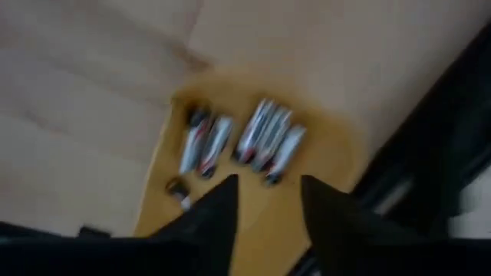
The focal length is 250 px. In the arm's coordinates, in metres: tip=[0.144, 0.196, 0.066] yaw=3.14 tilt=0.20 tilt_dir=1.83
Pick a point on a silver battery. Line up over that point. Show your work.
Silver battery: pixel (278, 125)
Going straight down, the gripper lands at: (257, 110)
Gap right in the picture: about 0.015 m
Gap up in the picture: about -0.010 m
Picture right, in the arm's axes = (cos(yaw), sin(yaw)) = (cos(3.14), sin(3.14)) = (-1.000, 0.002)
Picture up, in the arm's axes = (-sin(yaw), cos(yaw)) = (-0.002, -1.000)
Move = gap right * picture right + gap up * picture up = 0.015 * (-1.000, 0.002) + (-0.010) * (-0.002, -1.000) = (-0.015, 0.010) m
Target = tip + move = (0.144, 0.196) + (-0.015, 0.010) = (0.129, 0.206) m
Length of the move = sqrt((-0.015)^2 + 0.010^2) = 0.018 m
Lined up before moving (within 0.02 m)? 0.018 < 0.02, so yes
